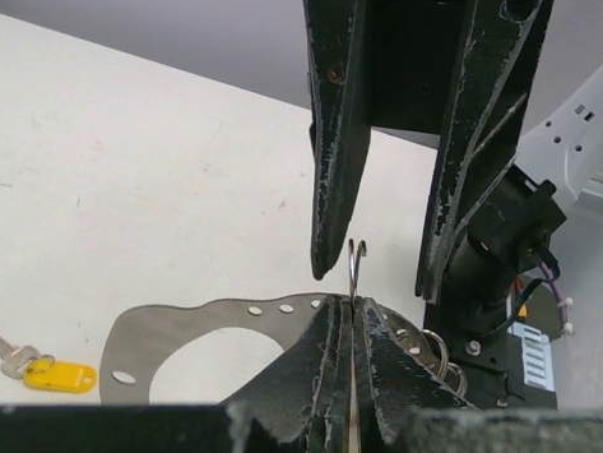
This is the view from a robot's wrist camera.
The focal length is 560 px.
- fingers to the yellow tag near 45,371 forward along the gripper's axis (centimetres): 9.8
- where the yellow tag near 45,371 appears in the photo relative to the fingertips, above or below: below
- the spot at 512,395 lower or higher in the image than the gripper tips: lower
